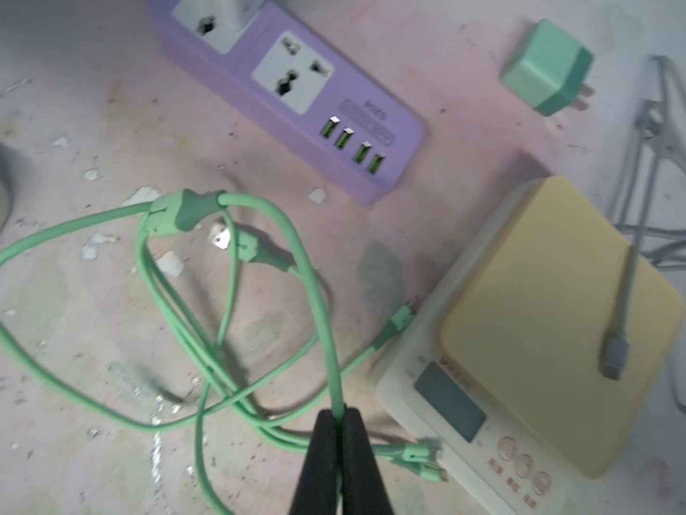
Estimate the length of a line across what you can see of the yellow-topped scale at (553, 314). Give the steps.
Actual size: about 17.6 cm
Opposite edges: (447, 469), (629, 244)
Size in pixels = sqrt((629 - 447)^2 + (469 - 244)^2) = 289 px
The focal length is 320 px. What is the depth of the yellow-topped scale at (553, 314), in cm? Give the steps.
Depth = focal length * actual size / size in pixels = 320 * 17.6 / 289 = 19.5 cm
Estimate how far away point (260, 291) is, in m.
0.19
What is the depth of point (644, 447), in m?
0.23
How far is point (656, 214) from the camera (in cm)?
26.0
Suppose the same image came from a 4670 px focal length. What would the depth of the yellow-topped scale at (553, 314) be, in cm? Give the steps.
Depth = focal length * actual size / size in pixels = 4670 * 17.6 / 289 = 284.4 cm
